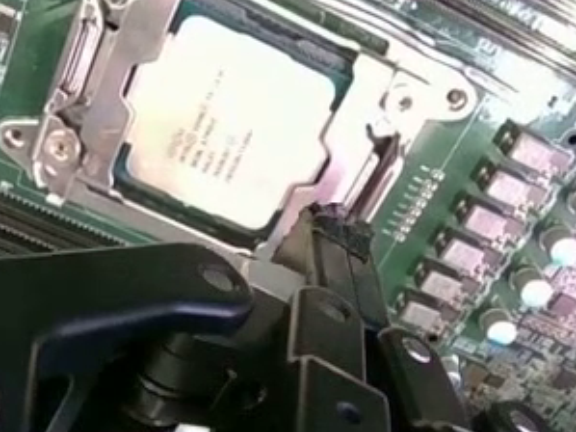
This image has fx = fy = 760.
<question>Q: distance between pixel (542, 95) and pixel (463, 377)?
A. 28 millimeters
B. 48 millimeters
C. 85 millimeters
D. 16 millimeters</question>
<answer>C</answer>
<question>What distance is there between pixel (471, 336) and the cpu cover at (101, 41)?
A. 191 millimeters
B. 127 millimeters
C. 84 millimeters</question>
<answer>B</answer>
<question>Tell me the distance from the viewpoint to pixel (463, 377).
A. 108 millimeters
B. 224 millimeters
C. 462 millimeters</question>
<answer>B</answer>
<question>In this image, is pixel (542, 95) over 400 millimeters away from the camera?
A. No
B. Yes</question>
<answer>A</answer>
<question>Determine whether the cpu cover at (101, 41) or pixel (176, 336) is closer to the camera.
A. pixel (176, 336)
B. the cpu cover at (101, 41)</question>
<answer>A</answer>
